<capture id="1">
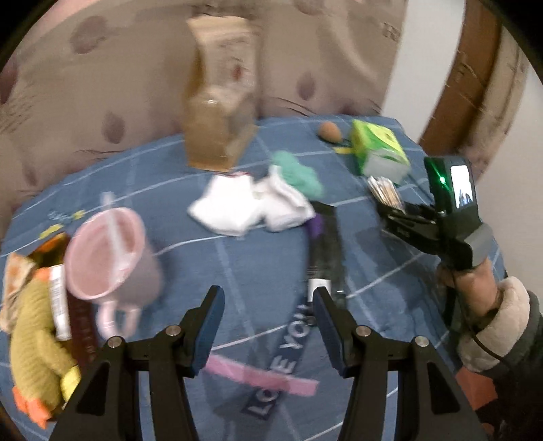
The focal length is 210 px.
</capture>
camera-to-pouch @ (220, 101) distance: 22.3 centimetres
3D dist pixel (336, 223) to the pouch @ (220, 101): 21.7 centimetres
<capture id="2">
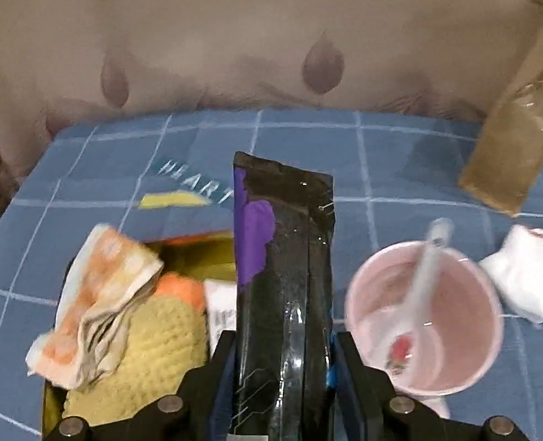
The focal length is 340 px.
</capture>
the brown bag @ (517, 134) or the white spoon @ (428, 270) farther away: the brown bag
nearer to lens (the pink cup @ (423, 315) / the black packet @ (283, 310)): the black packet
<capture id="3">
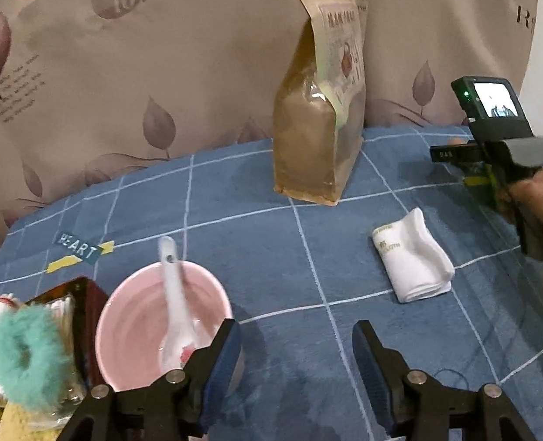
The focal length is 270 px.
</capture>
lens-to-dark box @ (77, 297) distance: 19.2 centimetres
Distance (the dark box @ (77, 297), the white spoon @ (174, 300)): 11.8 centimetres
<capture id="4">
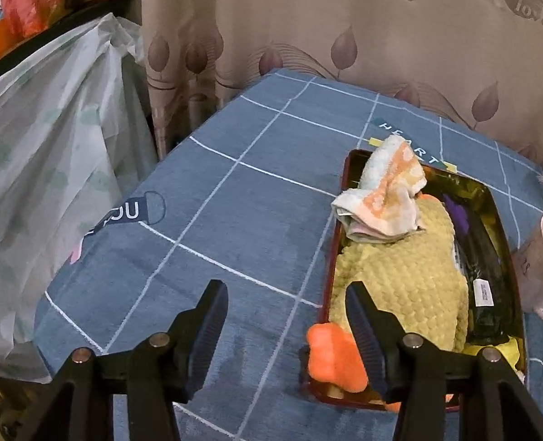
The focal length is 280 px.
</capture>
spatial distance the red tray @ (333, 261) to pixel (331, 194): 12.1 centimetres
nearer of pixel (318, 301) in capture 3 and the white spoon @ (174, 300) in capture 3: the white spoon @ (174, 300) in capture 3
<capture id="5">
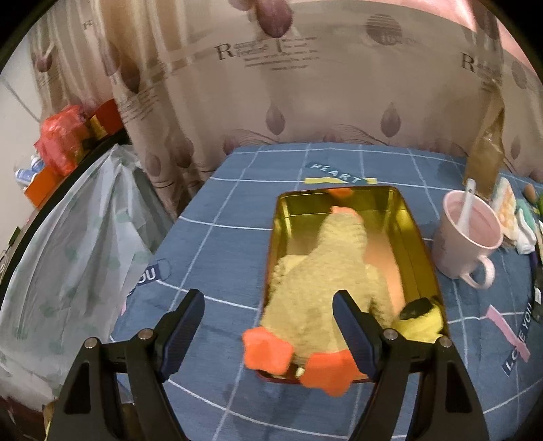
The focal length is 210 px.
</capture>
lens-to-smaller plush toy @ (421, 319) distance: 13.3 centimetres
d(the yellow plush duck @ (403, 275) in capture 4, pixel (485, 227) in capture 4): 15.0 centimetres
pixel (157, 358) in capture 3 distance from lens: 17.4 centimetres
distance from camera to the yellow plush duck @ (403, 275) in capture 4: 15.9 centimetres
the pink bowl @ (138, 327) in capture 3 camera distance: 16.6 centimetres
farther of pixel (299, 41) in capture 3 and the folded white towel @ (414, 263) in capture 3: the folded white towel @ (414, 263) in capture 3
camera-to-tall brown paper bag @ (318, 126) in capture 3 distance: 23.3 centimetres
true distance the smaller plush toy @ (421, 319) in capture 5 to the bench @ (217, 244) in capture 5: 28.6 centimetres
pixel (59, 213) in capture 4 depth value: 51.4 centimetres
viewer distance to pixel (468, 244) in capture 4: 20.7 centimetres
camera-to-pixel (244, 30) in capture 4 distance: 43.8 centimetres
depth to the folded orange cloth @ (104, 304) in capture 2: 20.2 centimetres
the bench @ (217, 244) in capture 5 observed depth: 31.7 centimetres
